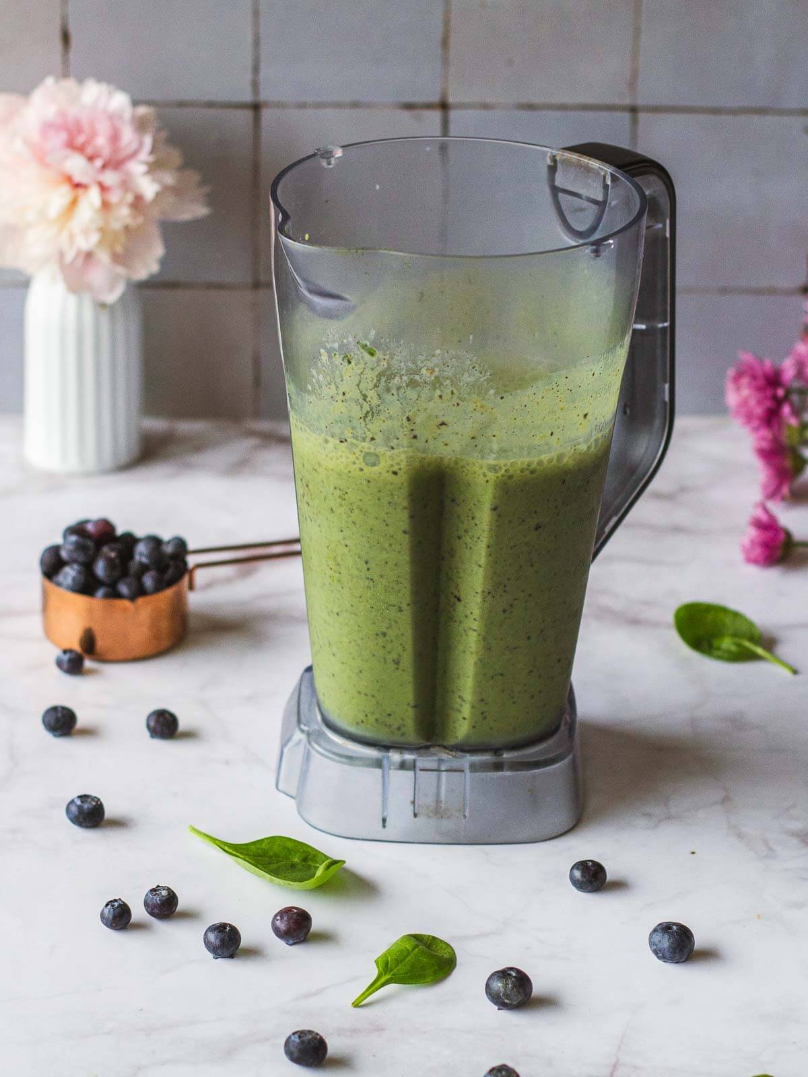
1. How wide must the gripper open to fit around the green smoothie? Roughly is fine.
10 centimetres
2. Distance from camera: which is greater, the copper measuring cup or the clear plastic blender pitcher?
the copper measuring cup
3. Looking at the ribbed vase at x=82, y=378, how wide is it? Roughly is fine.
6 centimetres
